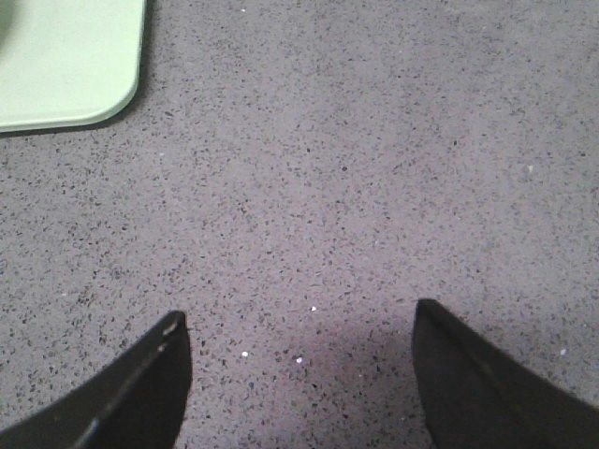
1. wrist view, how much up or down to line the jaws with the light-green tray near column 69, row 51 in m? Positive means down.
-0.062
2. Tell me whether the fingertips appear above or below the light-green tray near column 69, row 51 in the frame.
below
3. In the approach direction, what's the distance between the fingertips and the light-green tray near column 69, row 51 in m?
0.262
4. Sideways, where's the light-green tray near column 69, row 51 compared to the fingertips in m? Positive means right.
-0.172
